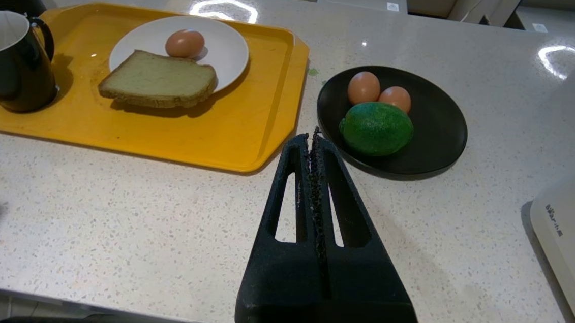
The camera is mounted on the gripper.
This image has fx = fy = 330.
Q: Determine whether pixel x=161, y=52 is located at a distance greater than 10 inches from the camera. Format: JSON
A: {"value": true}
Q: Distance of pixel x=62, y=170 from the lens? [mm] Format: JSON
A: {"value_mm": 375}
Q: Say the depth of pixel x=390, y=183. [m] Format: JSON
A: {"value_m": 0.403}
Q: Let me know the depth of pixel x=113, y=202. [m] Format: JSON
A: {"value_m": 0.356}
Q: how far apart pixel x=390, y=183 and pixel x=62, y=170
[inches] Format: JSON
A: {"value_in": 15.4}
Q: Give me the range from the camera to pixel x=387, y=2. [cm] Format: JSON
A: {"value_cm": 172.9}
